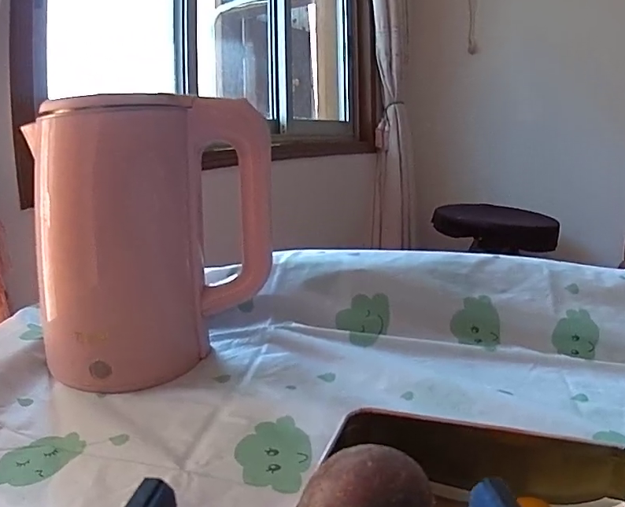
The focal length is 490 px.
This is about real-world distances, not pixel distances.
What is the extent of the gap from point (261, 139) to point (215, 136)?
3.5 cm

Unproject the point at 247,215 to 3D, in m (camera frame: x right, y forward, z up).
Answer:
(-0.049, 0.365, 0.030)

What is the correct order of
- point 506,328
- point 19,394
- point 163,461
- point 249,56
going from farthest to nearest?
point 249,56, point 506,328, point 19,394, point 163,461

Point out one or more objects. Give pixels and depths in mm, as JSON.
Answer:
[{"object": "pink kettle", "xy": [134, 247], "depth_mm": 321}, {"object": "pink tin", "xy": [493, 436], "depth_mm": 200}, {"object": "stool", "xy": [497, 220], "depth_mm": 2009}]

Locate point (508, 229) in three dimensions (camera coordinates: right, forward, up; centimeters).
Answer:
(83.1, 195.3, 13.2)

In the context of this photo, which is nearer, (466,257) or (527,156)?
(466,257)

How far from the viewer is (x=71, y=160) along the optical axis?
29.7cm

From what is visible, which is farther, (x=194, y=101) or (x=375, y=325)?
(x=375, y=325)

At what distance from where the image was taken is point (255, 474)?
9.26 inches

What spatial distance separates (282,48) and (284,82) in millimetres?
145

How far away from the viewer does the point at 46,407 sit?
29.7 centimetres

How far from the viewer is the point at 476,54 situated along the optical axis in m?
2.329

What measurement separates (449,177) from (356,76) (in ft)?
2.414

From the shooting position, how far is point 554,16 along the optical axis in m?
2.073

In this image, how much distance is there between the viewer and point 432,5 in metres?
2.366

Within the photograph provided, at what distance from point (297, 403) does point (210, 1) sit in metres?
1.572

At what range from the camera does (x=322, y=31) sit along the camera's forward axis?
214.6 centimetres

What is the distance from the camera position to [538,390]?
1.022 feet
